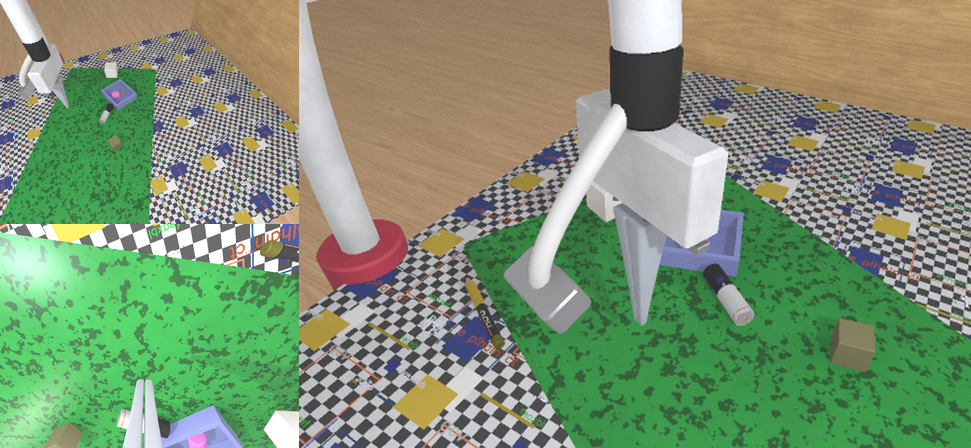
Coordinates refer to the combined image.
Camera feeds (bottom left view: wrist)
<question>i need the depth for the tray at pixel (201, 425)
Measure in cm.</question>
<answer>The depth is 17.1 cm.</answer>
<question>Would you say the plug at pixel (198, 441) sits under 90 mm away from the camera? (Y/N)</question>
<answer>N</answer>
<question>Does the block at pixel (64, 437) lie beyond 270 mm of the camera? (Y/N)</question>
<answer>N</answer>
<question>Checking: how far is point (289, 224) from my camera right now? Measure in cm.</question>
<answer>It's 10.1 cm away.</answer>
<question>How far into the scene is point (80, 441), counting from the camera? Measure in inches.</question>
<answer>About 8.6 in.</answer>
